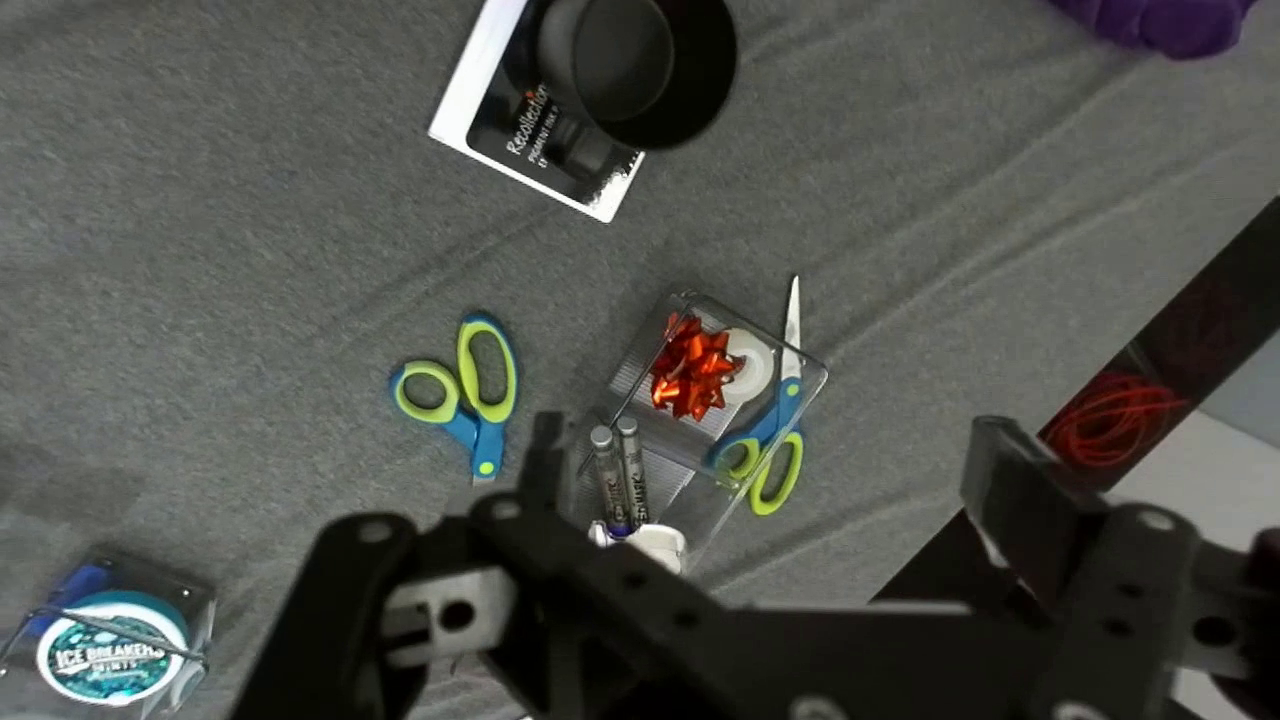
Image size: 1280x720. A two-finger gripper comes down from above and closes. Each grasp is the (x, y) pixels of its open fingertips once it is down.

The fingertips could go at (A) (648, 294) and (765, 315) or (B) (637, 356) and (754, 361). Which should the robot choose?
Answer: B

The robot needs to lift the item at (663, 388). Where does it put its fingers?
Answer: [[642, 361], [747, 362]]

